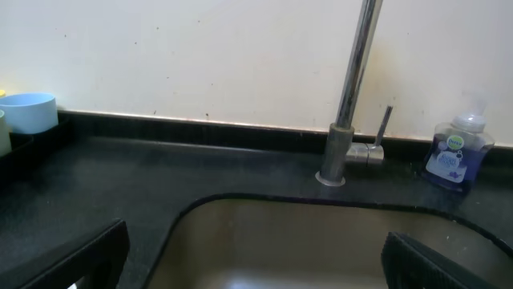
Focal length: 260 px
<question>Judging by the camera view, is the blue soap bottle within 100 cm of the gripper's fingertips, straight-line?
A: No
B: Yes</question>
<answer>B</answer>
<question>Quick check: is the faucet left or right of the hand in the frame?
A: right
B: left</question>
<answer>A</answer>
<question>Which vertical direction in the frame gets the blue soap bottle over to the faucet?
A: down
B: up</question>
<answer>B</answer>
